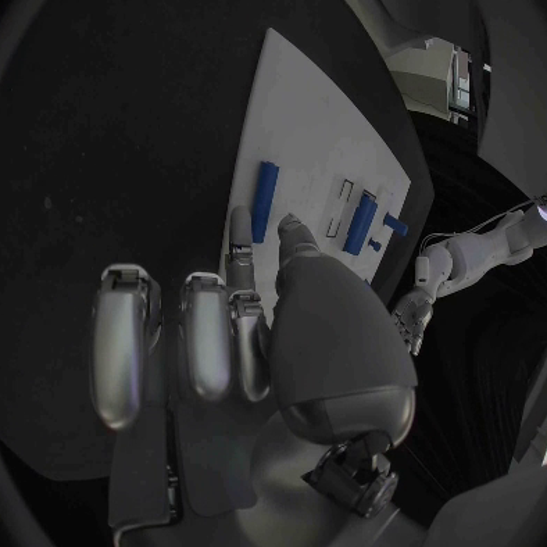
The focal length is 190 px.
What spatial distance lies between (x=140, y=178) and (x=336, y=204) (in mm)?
180

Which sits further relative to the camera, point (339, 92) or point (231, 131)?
point (339, 92)

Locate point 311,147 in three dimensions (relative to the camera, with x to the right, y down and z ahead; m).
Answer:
(0.035, -0.090, 0.151)

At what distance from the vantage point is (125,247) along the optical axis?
104 millimetres

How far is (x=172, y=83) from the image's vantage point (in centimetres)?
7.8

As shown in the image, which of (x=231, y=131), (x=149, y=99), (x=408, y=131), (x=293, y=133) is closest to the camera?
(x=149, y=99)

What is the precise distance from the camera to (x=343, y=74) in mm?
132

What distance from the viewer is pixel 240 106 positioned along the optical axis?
0.350ft

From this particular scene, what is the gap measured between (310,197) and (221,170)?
0.093 m

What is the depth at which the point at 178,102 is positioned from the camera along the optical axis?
85mm

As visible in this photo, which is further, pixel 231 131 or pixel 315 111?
pixel 315 111

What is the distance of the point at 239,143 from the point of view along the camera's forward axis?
0.389 ft

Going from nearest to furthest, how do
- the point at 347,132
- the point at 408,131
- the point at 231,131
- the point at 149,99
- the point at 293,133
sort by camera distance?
1. the point at 149,99
2. the point at 231,131
3. the point at 293,133
4. the point at 347,132
5. the point at 408,131

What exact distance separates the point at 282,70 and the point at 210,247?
4.86 inches

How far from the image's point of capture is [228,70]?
9.0cm

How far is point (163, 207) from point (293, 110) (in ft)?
0.374

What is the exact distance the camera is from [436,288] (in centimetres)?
38.1

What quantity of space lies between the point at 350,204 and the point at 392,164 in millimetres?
135

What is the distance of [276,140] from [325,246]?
4.99 inches

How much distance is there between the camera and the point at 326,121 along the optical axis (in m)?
0.146

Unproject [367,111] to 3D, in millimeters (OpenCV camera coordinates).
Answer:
(110, -149, 169)

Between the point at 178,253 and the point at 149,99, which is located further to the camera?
the point at 178,253

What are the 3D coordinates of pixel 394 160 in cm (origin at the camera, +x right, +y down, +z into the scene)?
(19.9, -14.6, 24.5)
